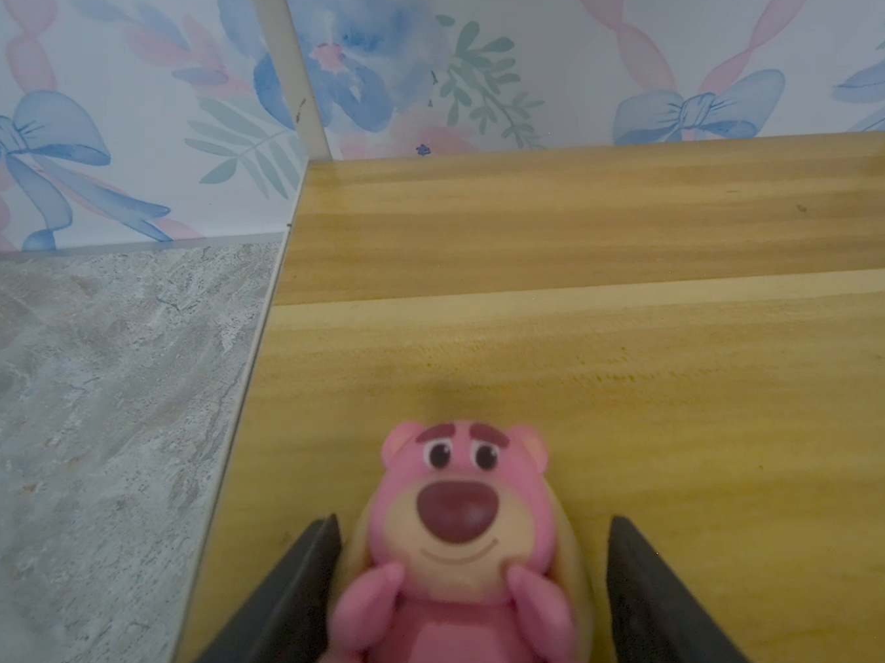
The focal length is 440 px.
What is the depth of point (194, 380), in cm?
31.8
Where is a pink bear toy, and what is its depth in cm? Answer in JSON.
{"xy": [451, 601], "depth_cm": 7.2}
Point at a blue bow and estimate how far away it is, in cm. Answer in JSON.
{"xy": [652, 116], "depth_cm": 38.4}
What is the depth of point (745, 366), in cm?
13.5
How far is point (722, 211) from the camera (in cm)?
17.5
